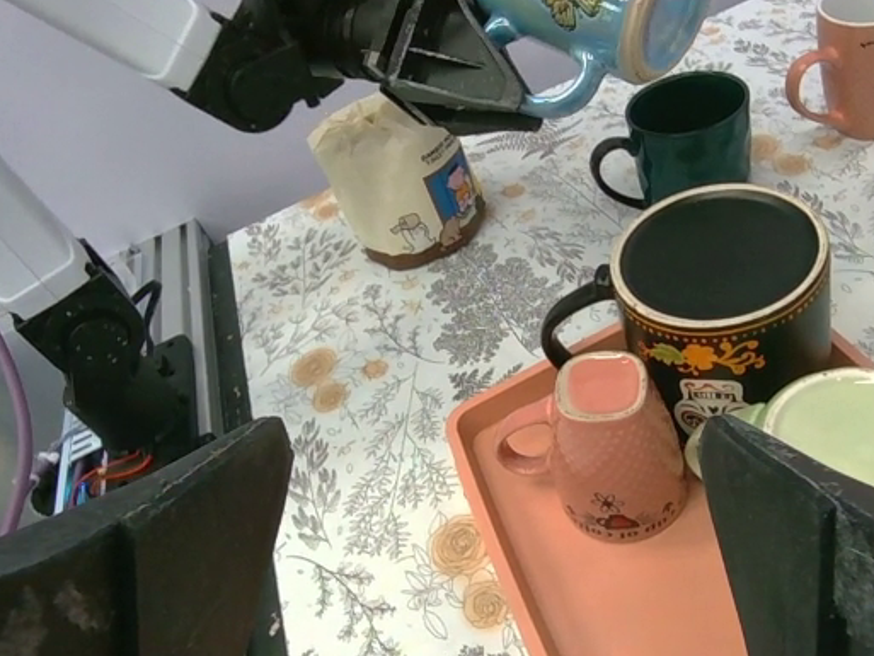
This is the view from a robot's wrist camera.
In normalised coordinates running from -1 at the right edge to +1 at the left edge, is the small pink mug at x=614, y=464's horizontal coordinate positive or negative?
negative
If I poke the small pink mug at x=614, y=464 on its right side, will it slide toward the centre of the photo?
yes
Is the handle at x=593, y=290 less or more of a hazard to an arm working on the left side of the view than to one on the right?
less
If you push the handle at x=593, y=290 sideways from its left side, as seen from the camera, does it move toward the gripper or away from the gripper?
away from the gripper
